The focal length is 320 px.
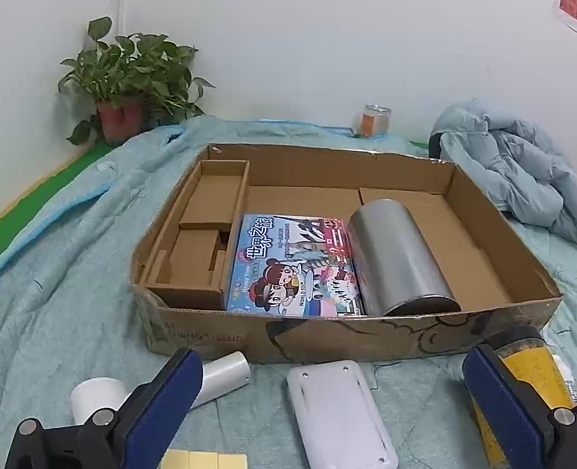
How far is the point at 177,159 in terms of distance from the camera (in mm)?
676

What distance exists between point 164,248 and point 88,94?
0.825 meters

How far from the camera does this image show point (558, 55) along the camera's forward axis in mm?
732

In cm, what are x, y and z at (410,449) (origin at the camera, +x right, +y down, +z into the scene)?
(9.4, 17.5, 20.2)

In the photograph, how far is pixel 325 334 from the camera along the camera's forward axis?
0.249 meters

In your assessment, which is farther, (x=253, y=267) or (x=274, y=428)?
(x=253, y=267)

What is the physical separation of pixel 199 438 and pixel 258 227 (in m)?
0.248

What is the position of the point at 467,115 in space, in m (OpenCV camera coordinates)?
(0.380, -0.269, 0.581)

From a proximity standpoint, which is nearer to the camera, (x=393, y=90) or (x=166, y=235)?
(x=166, y=235)

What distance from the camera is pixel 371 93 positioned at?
3.033 ft

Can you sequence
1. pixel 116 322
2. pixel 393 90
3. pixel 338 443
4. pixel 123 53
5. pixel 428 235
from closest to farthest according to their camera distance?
pixel 338 443 → pixel 116 322 → pixel 428 235 → pixel 123 53 → pixel 393 90

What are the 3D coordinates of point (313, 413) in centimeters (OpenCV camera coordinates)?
(1.6, 13.7, 21.7)

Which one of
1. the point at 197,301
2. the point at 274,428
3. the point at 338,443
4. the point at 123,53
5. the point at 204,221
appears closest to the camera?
the point at 338,443

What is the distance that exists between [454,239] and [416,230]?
6.55 inches

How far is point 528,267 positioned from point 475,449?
240 mm

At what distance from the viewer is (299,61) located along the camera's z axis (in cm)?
88.0

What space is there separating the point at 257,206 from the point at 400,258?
0.906ft

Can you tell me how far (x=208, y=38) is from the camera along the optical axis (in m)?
0.840

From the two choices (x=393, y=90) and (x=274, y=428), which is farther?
(x=393, y=90)

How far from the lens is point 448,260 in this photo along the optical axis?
400mm

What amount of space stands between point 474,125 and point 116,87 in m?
0.854

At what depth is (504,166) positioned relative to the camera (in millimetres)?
529

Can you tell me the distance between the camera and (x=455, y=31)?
774 millimetres
